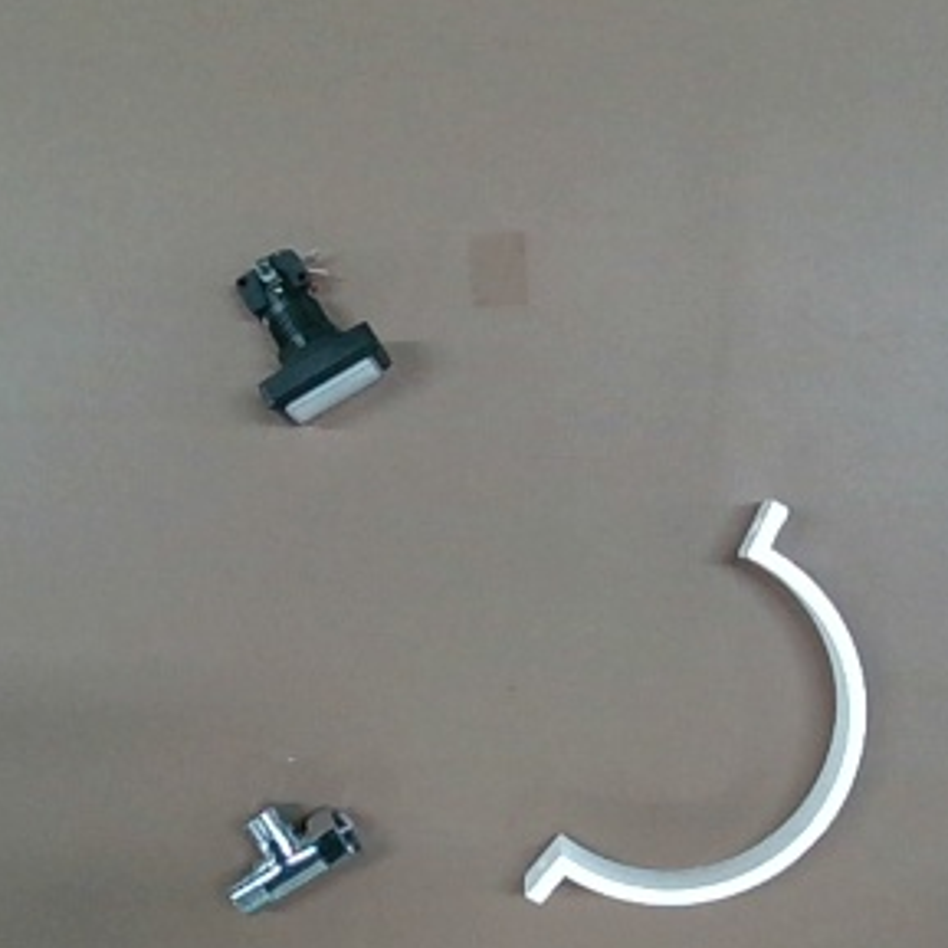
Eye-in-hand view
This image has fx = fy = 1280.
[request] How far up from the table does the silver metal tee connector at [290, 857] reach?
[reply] 1.7 cm.
